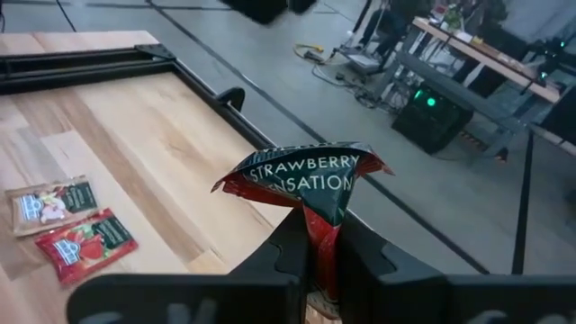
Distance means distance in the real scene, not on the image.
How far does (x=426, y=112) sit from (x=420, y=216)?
106.0 centimetres

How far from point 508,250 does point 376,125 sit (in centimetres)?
136.7

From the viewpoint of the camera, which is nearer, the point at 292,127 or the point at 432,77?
the point at 292,127

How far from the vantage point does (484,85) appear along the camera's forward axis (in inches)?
100.89

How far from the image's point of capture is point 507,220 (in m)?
2.317

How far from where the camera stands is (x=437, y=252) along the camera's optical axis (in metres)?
1.770

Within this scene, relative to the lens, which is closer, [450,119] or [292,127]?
[292,127]

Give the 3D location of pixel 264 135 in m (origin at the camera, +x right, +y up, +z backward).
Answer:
(-0.047, 0.053, -0.550)

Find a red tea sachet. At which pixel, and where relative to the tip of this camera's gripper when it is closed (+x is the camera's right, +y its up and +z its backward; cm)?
(310, 175), offset (-0.4, 1.5, 2.2)

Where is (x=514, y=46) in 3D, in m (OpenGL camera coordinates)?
(2.026, 1.057, -2.606)

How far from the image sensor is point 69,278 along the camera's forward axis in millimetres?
289

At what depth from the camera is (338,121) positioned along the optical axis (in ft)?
8.169

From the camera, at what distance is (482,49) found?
2184 millimetres

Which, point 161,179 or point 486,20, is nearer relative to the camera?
point 161,179

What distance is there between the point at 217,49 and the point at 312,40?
56.09 inches

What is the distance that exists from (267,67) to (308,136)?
3.220 ft

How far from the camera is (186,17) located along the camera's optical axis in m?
2.959

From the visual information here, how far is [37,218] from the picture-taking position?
1.045ft
